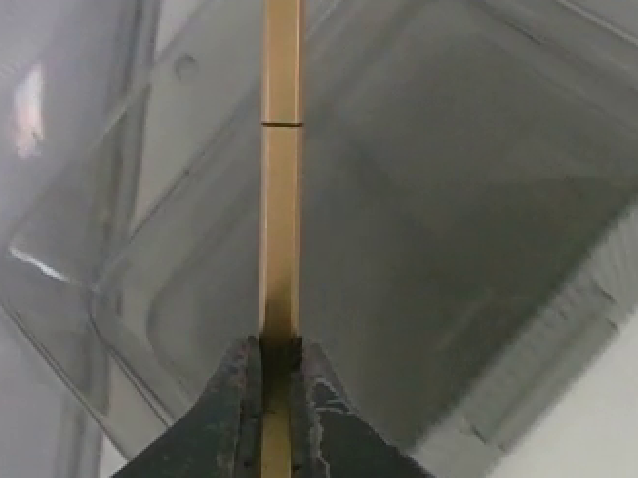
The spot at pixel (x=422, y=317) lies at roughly 17.0 inches from the camera.
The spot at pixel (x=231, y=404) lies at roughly 4.2 inches from the camera.
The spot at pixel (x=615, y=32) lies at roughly 12.8 inches from the camera.
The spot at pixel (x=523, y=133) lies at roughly 17.2 inches from the camera.
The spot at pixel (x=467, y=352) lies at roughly 16.4 inches from the camera.
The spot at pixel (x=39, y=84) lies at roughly 21.3 inches from the camera.
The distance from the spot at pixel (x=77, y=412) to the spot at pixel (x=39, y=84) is 8.5 inches.
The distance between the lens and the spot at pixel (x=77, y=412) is 21.3 inches.
